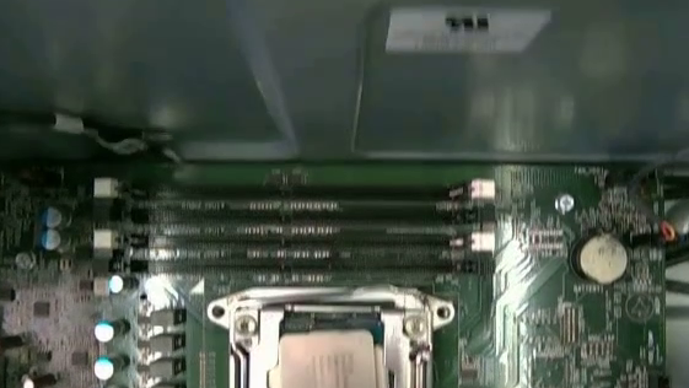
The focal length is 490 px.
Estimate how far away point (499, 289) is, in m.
0.206
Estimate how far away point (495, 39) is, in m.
0.101
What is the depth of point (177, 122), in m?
0.164
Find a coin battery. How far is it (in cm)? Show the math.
Position in the image: (598, 256)
Edge pixels: (572, 259), (628, 259)
Span in the image = 628 − 572 = 56 px
True span ≈ 2.3 cm
Distance from the camera = focal length × true span ÷ span in the image = 490 × 2.3 ÷ 56 = 20.1 cm
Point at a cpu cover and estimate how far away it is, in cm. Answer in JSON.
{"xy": [242, 378], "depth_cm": 19.8}
